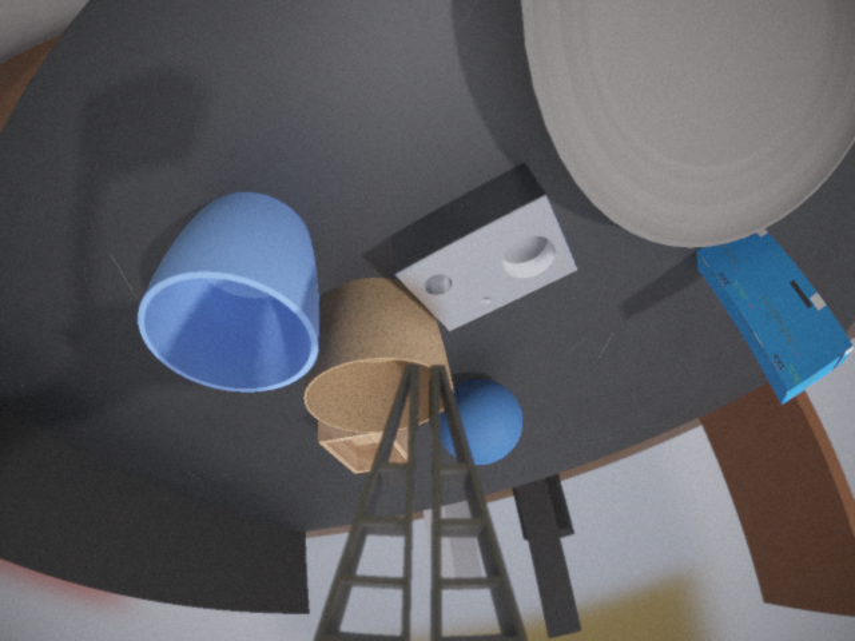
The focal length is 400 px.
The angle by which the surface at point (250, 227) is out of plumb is 6°.
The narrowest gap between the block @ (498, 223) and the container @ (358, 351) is 6 millimetres.
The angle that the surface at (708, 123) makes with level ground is 0°.
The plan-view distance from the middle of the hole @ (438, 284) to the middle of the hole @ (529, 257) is 45 millimetres.
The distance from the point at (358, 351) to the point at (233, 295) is 82 millimetres.
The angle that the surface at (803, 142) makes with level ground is 30°.
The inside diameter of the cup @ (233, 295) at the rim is 72 millimetres.
